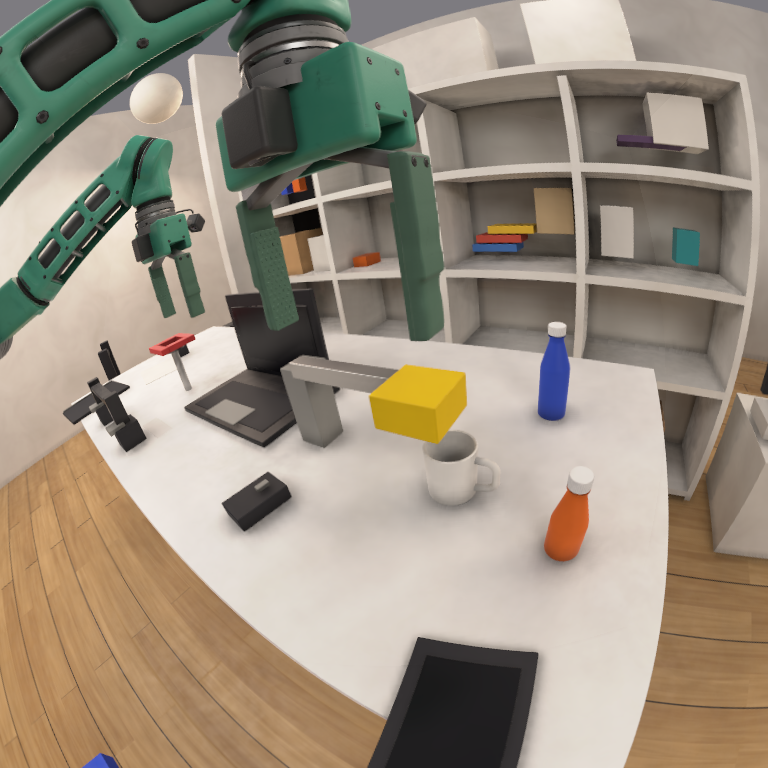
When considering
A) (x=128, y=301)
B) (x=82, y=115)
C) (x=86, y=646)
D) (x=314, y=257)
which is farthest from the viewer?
(x=128, y=301)

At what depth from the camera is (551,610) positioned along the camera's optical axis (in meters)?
0.312

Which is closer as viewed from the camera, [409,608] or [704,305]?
[409,608]

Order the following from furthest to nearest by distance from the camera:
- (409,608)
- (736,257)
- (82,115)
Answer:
(736,257), (409,608), (82,115)

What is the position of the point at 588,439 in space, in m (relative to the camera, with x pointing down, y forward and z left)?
(0.097, 0.550, -0.356)

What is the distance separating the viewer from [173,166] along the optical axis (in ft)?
9.403

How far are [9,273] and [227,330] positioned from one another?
2.564m

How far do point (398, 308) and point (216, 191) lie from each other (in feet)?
5.509

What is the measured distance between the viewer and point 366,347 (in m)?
1.083

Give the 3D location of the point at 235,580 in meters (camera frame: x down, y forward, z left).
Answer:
(0.268, 0.410, 0.203)

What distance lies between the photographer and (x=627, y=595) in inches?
11.63

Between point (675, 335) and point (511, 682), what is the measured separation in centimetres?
151.8

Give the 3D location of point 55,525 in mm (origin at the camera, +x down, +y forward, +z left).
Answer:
(893, 1457, 2072)

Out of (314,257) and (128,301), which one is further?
(128,301)

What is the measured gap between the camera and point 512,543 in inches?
16.09

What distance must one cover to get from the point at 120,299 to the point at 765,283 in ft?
18.507

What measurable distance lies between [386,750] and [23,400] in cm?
370.7

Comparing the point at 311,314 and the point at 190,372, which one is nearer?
the point at 311,314

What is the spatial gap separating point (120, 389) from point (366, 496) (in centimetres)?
116.8

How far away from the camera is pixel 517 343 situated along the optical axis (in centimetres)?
145.1

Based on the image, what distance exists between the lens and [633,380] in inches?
26.75

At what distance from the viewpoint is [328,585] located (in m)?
0.396

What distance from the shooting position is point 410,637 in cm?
32.1
